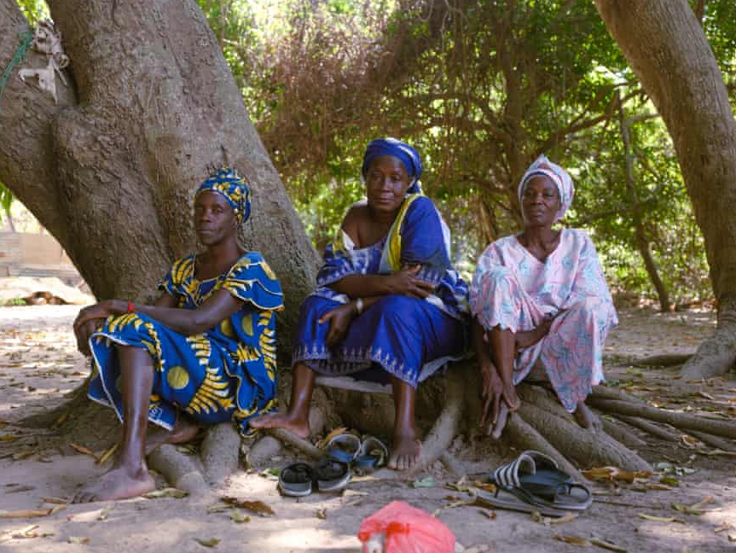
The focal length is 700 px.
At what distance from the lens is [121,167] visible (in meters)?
3.99

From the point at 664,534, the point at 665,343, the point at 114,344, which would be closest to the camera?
the point at 664,534

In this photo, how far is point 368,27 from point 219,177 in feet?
22.6

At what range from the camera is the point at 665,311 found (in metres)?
13.0

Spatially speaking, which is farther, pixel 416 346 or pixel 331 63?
pixel 331 63

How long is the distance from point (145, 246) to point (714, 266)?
4.77 metres

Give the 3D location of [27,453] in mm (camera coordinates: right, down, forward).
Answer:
(-1758, 914, 3606)

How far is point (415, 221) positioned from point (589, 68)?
7.51 m

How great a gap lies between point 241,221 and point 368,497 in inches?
62.2

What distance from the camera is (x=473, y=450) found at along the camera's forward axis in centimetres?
352

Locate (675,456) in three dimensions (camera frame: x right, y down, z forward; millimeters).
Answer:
(1554, 906, 3510)

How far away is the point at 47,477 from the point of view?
10.5 feet

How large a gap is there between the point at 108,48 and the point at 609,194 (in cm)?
985

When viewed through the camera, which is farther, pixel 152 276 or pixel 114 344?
pixel 152 276

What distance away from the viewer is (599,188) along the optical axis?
12137 mm

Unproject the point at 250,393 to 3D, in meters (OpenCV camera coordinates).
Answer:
(-0.59, 0.59, 3.50)

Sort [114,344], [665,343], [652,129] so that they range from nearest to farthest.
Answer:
[114,344], [665,343], [652,129]

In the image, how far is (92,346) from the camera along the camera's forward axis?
3.07 meters

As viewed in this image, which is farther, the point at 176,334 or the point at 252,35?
the point at 252,35

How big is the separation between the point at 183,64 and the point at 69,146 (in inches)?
32.6

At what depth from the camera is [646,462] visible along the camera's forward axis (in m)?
3.38

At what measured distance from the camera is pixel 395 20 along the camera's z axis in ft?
30.9

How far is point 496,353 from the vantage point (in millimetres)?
3359
